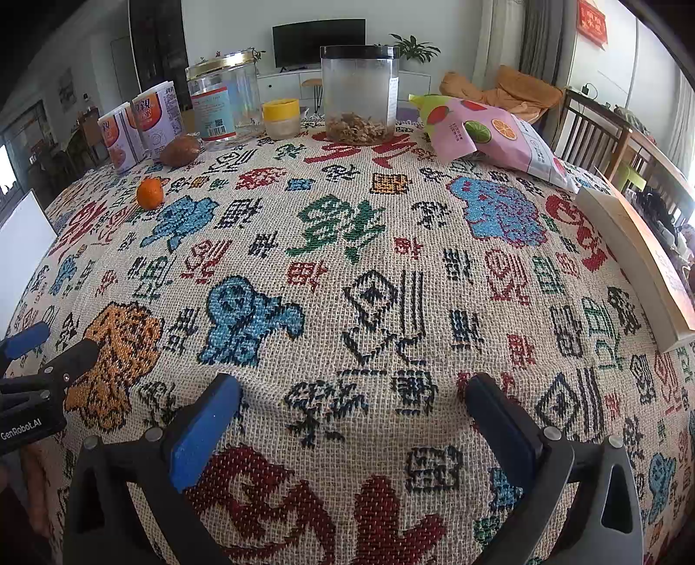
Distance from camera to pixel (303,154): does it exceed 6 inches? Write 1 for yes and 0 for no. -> 1
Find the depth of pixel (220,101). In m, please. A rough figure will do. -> 0.22 metres
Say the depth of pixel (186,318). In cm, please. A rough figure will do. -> 13 centimetres
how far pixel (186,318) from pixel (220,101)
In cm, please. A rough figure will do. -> 26 centimetres
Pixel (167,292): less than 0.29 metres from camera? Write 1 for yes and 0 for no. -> 1
